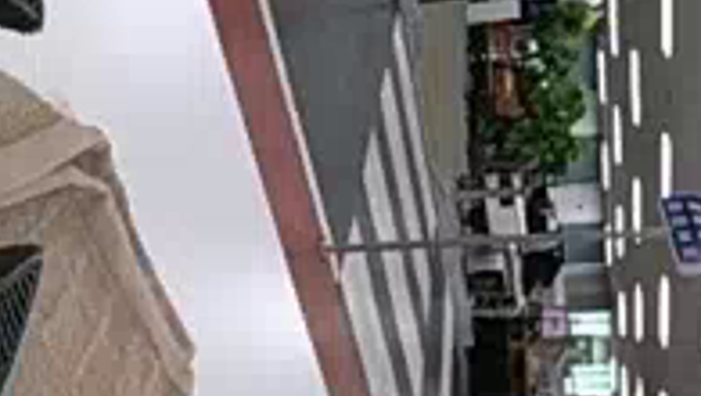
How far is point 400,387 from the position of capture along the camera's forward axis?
5.447m

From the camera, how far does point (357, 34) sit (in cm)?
503.2

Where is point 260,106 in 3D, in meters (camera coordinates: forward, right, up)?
(3.169, -0.371, 0.378)

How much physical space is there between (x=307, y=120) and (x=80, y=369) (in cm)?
352.9

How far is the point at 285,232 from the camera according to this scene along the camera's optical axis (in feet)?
11.091

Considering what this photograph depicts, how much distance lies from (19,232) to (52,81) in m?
0.078

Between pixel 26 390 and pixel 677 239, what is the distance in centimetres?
328.7

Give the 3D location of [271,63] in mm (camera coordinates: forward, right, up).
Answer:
(3340, -345, 587)

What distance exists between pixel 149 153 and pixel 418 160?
653.9 cm

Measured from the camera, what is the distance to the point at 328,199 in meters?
4.093

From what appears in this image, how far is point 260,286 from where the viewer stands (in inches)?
22.58

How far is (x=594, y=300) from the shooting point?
37.398 feet

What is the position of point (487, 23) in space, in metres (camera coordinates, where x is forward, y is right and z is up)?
(13.183, 2.312, 2.977)

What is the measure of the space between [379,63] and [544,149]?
582.8 centimetres

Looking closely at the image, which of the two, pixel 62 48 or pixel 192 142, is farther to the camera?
pixel 192 142

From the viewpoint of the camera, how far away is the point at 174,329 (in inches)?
16.24

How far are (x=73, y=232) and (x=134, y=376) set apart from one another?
0.085 metres

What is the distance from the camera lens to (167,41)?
0.449 metres

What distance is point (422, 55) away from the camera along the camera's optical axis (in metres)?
7.574
